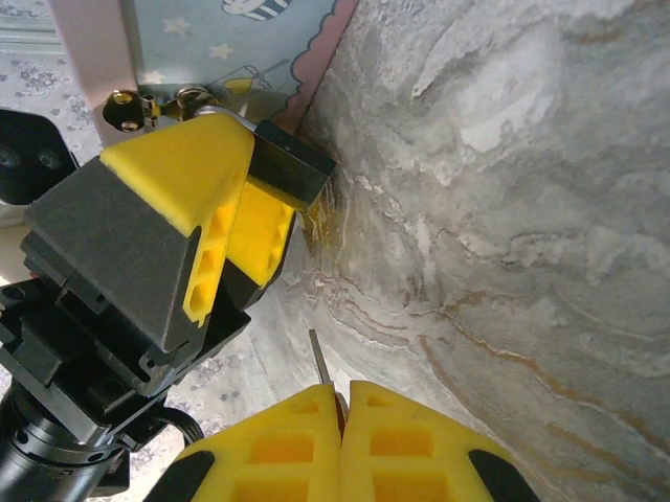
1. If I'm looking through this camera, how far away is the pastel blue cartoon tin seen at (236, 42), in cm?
12 centimeters
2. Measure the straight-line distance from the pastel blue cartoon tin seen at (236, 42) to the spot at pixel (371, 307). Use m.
0.09 meters
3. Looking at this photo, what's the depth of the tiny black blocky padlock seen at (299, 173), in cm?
14 centimeters
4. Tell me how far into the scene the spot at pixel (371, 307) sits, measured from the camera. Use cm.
13 centimeters
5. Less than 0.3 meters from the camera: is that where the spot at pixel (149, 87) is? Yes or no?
yes
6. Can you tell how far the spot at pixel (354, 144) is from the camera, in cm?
13 centimeters
